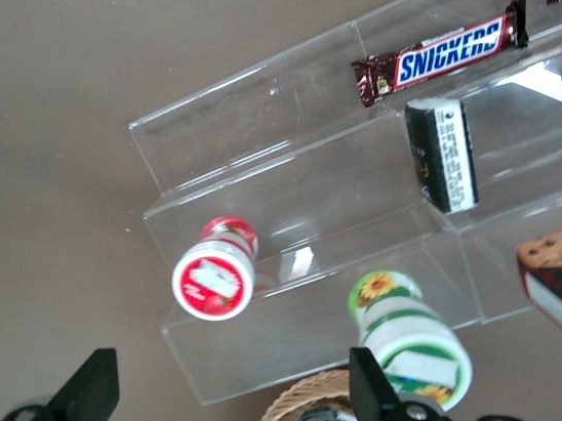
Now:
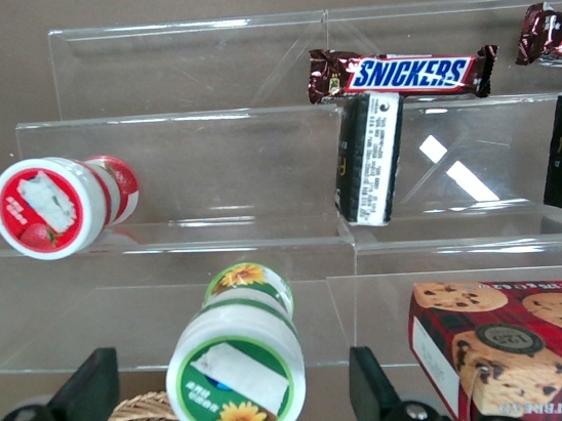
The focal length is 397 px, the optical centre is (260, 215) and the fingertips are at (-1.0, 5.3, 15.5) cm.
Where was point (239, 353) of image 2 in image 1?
[415, 355]
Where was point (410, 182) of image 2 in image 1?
[479, 153]
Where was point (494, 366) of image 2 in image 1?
out of view
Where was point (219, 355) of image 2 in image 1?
[402, 360]
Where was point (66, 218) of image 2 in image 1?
[232, 286]
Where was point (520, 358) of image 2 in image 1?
out of view
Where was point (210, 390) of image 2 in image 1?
[402, 384]
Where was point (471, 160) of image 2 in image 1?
[530, 116]
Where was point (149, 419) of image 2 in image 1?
[311, 401]
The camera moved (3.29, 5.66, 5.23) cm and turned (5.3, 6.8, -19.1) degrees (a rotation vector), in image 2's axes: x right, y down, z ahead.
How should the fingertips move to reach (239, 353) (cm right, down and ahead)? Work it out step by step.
Same point in image 1: (415, 355)
Lens distortion: small
With the camera's turn undone = (415, 355) rotated by (-5.3, -6.8, 19.1) degrees = (309, 428)
Disparity in y = 428 - 353 = 75 px
Pixels from centre = 428 - 215 = 213 px
Depth = (focal length * move down - pixels from centre * move ahead) / disparity = (397 * 5.66 - 213 * 5.23) / 75 = (2247.02 - 1113.99) / 75 = 1133.03 / 75 = 15.1 cm
Right of the camera = (x - centre x) * depth / focal length = (239 - 260) * 15.1 / 397 = -0.8 cm
Down from the camera = (y - centre y) * depth / focal length = (353 - 215) * 15.1 / 397 = 5.2 cm
From the fingertips = (right, down, depth) - fingertips = (-0.8, 5.2, 15.1) - (-1.0, 5.3, 15.5) = (0.2, -0.1, -0.4) cm
If I closed now, would that point be between the fingertips? yes
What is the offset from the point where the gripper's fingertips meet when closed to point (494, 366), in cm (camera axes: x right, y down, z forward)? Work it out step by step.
Same point in image 1: out of view, so can't triangulate
Depth: about 14.8 cm
Right of the camera: about 8.9 cm
Down from the camera: about 5.7 cm
From the fingertips = (right, down, depth) - fingertips = (8.9, 5.7, 14.8) - (-1.0, 5.3, 15.5) = (9.9, 0.4, -0.7) cm
If I closed now, would that point be between the fingertips? no
